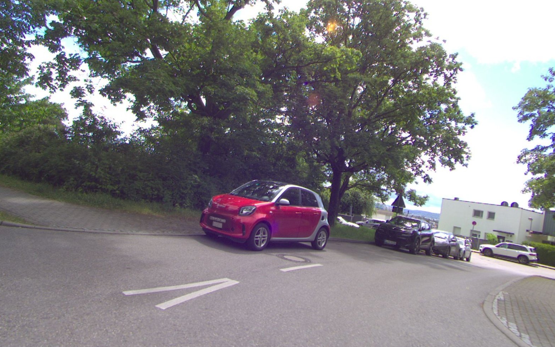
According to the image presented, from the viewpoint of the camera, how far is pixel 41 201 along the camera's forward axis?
28.7 ft

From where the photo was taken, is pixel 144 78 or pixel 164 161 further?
pixel 164 161

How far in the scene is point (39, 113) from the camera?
1598cm

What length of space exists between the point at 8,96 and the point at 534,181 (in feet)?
99.2

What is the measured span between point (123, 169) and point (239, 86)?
4.49 metres

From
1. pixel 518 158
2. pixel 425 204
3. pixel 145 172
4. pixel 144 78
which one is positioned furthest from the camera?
pixel 425 204

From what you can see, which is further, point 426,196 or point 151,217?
point 426,196

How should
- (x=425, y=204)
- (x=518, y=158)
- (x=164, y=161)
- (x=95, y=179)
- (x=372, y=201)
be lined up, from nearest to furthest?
(x=95, y=179) → (x=164, y=161) → (x=518, y=158) → (x=425, y=204) → (x=372, y=201)

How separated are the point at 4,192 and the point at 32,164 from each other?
222 cm

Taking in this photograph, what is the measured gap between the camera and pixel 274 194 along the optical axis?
928 centimetres

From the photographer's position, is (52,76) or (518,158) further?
(518,158)

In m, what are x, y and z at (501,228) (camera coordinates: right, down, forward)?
(27.45, 6.46, 43.00)

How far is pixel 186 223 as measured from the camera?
9219mm

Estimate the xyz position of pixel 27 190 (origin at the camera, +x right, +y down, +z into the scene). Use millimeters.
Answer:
(-6831, 458, 9667)

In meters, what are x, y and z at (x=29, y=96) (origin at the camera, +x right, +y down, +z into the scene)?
(-11.81, -3.53, 16.77)

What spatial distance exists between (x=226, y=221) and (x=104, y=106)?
5844 millimetres

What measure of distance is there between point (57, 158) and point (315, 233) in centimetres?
793

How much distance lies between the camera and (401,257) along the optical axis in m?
11.9

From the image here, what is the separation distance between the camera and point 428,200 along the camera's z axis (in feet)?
92.2

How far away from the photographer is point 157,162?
1424 centimetres

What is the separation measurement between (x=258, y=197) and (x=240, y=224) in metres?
2.17

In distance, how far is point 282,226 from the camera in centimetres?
801

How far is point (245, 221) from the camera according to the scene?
7.27 meters
